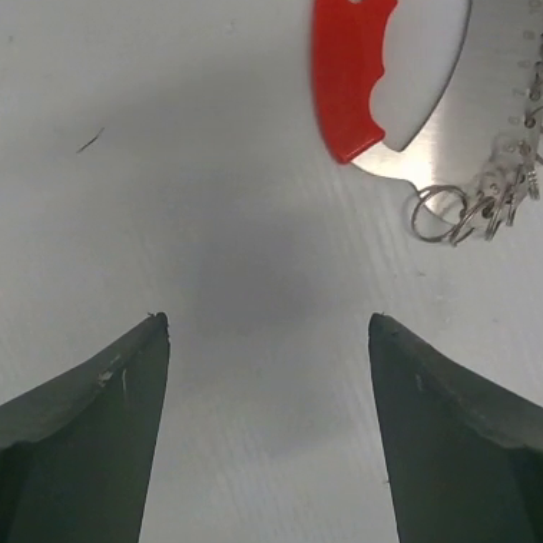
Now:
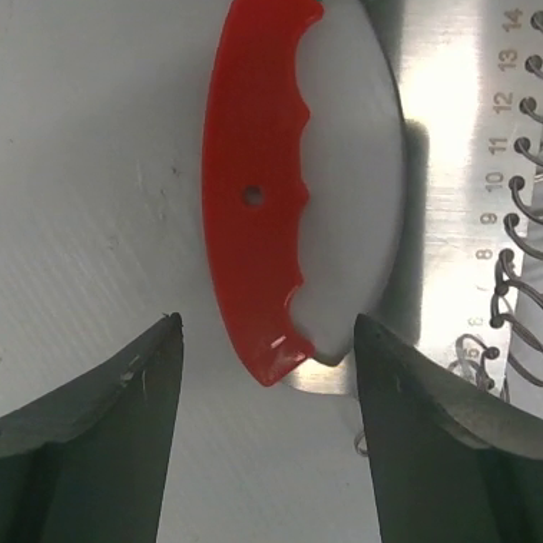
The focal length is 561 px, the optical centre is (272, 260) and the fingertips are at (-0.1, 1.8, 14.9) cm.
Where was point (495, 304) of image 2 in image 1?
[528, 108]
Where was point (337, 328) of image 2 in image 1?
[405, 121]
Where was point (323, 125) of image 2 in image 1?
out of view
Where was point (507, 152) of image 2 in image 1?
out of view
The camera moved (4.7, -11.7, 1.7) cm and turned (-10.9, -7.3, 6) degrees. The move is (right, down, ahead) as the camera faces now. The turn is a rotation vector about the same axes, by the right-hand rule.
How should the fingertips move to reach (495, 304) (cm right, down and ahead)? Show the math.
Match in image 1: (528, 108)
Lens distortion: small
With the camera's turn undone = (528, 108) rotated by (10.9, 7.3, -6) degrees = (620, -66)
Disparity in y = -66 - 304 = -370 px
Pixels from centre = -66 - 260 = -326 px
Depth = (focal length * move down - pixels from centre * move ahead) / disparity = (561 * (-11.7) - (-326) * 1.7) / (-370) = (-6563.7 - (-554.2)) / (-370) = -6009.5 / (-370) = 16.2 cm
Right of the camera = (x - centre x) * depth / focal length = (495 - 272) * 16.2 / 561 = 6.4 cm
Down from the camera = (y - centre y) * depth / focal length = (304 - 260) * 16.2 / 561 = 1.3 cm
Offset = (right, down, depth) - fingertips = (6.4, 1.3, 16.2) - (-0.1, 1.8, 14.9) = (6.5, -0.5, 1.3) cm
Would closing now pinch that exact spot? no
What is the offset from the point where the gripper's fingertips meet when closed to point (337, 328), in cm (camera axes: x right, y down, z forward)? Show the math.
Match in image 1: (405, 121)
Lens distortion: small
With the camera's turn undone = (405, 121) rotated by (10.9, 7.3, -6) degrees = (473, -27)
Disparity in y = -27 - 328 = -355 px
Pixels from centre = -27 - 260 = -287 px
Depth = (focal length * move down - pixels from centre * move ahead) / disparity = (561 * (-11.7) - (-287) * 1.7) / (-355) = (-6563.7 - (-487.9)) / (-355) = -6075.8 / (-355) = 17.1 cm
Right of the camera = (x - centre x) * depth / focal length = (337 - 272) * 17.1 / 561 = 2.0 cm
Down from the camera = (y - centre y) * depth / focal length = (328 - 260) * 17.1 / 561 = 2.1 cm
Offset = (right, down, depth) - fingertips = (2.0, 2.1, 17.1) - (-0.1, 1.8, 14.9) = (2.1, 0.3, 2.2) cm
Would closing now pinch that exact spot? no
